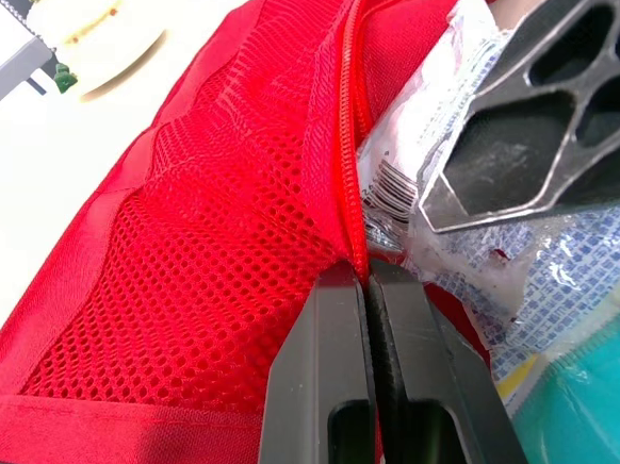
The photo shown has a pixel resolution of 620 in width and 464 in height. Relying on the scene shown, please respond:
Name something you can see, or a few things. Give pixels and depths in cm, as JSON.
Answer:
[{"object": "barcode", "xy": [392, 192], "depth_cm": 10.1}]

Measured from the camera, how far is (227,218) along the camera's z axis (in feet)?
0.416

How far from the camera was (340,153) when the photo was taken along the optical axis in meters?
0.100

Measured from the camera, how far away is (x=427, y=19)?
136 millimetres

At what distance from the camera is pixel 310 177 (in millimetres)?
107

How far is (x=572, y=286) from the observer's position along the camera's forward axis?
3.10 inches

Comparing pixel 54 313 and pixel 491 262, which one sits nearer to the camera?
pixel 491 262

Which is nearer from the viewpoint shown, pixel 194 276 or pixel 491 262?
pixel 491 262

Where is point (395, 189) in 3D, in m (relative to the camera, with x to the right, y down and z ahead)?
(0.021, -0.010, 0.101)

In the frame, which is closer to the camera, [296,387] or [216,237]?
[296,387]

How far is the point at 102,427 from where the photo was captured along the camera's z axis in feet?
0.332

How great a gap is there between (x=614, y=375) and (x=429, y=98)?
0.074 m

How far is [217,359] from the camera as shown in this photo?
9.9 cm

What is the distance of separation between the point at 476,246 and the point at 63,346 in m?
0.120

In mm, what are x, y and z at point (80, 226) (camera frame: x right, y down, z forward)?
(-91, -2, 168)

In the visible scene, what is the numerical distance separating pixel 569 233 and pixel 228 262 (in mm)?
82

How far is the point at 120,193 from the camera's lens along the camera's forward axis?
16.4cm

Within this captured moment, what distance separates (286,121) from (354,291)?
0.078m
